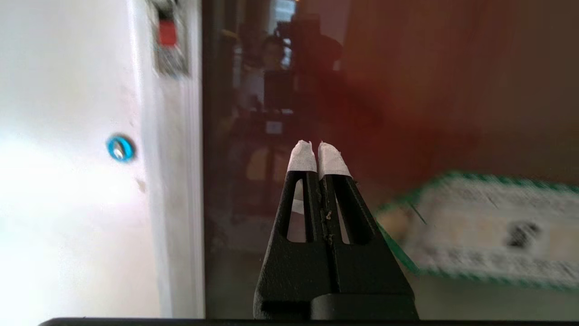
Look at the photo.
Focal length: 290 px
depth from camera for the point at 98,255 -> 625 millimeters
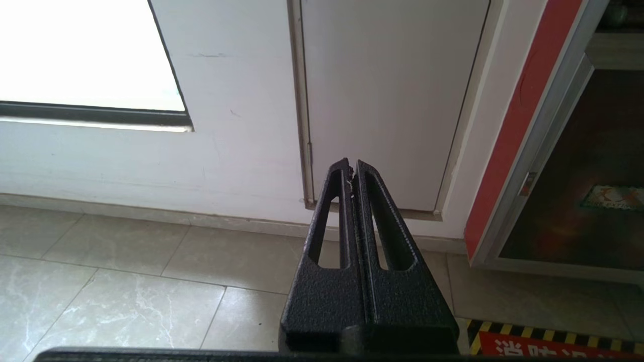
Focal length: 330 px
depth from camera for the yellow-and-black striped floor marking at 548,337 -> 1135 millimeters
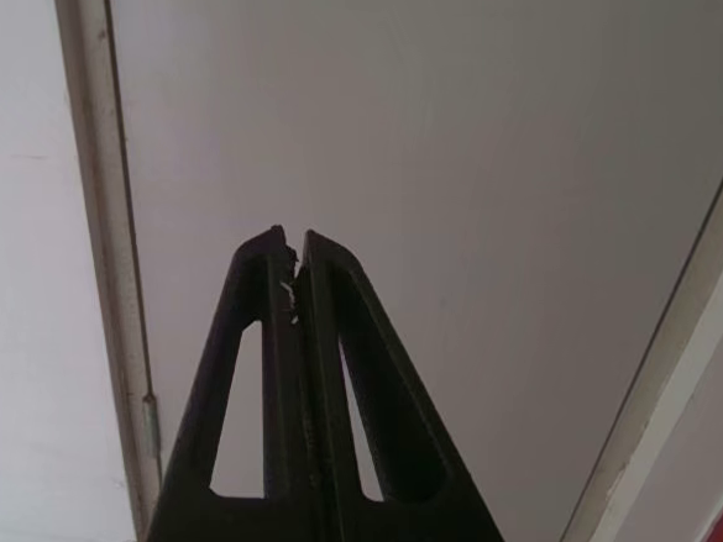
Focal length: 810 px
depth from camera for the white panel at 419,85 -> 665 millimeters
